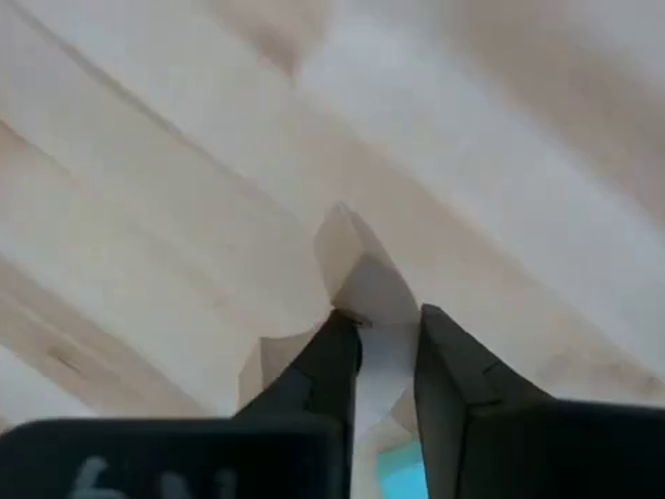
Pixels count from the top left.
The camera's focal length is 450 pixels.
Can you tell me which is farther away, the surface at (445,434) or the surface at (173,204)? the surface at (173,204)
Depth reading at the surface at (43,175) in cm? about 19.2 cm
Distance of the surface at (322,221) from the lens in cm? about 18.9 cm
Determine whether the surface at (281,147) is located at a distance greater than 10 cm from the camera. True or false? true
